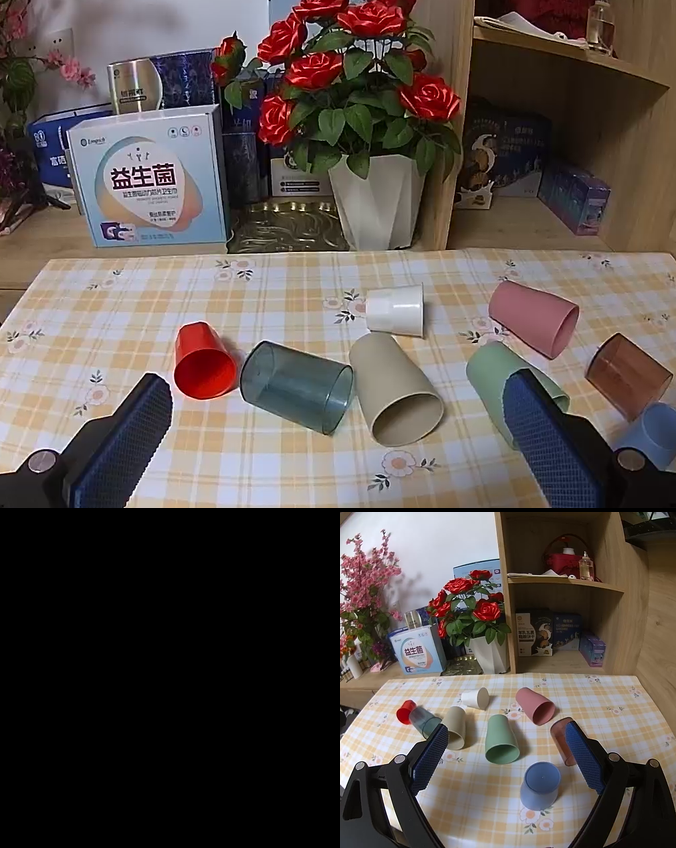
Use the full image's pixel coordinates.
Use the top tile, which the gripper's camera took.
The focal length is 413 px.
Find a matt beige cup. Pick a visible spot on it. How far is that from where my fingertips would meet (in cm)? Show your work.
Where the fingertips would meet: pixel (334, 363), depth ~ 13.1 cm
Matt beige cup: pixel (395, 389), depth ~ 34.0 cm
Ahead = object depth - fingertip depth = 34.0 - 13.1 = 20.9 cm
Right of the fingertips ~ 5.2 cm
Down from the fingertips ~ 8.0 cm
Total distance = sqrt(ahead**2 + right**2 + down**2) = sqrt(20.9**2 + 5.2**2 + 8.0**2) = 23.0 cm
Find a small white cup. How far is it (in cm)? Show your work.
Pixel: (395, 310)
Opposite edges: (365, 311), (424, 311)
Apparent size = 424 - 365 = 59 px
Real size ~ 6.8 cm
Depth = focal length * real size / apparent size = 413 * 6.8 / 59 = 47.6 cm
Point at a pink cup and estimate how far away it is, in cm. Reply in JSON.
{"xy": [533, 317], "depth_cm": 44.4}
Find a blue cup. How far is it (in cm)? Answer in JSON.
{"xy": [652, 435], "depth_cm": 23.2}
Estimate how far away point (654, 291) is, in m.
0.56
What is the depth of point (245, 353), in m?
0.46
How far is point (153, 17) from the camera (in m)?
0.74
